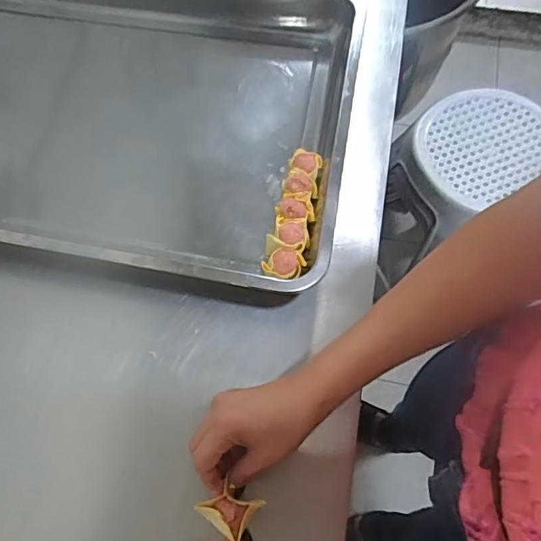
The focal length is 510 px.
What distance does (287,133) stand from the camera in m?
0.60

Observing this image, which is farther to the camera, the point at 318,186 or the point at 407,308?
the point at 318,186

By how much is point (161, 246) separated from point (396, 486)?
88.4 cm

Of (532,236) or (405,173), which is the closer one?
(532,236)

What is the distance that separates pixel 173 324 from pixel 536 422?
32.5 cm

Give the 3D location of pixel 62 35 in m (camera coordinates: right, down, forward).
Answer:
(-0.276, -0.309, 0.657)

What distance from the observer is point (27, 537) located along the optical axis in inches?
15.78

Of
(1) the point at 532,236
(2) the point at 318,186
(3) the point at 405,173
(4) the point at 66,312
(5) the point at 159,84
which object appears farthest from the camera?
(3) the point at 405,173

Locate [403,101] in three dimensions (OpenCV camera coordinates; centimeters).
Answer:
(27.4, -35.6, 115.4)

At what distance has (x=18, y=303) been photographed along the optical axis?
490 millimetres

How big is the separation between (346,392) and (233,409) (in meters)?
0.09

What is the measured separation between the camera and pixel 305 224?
508mm

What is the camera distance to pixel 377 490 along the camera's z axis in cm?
114.2

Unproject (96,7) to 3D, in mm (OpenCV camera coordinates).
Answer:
(-227, -338, 651)

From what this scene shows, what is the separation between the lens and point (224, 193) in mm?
560

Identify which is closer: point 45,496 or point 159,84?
point 45,496

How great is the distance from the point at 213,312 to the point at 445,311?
0.22 metres

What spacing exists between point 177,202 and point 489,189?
0.61m

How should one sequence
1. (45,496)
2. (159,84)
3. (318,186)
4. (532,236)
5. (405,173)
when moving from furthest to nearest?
(405,173) > (159,84) > (318,186) > (45,496) > (532,236)

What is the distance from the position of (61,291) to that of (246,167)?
0.794 feet

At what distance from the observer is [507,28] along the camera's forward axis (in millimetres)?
1719

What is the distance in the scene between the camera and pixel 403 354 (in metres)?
0.39

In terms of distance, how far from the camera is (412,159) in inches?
38.03
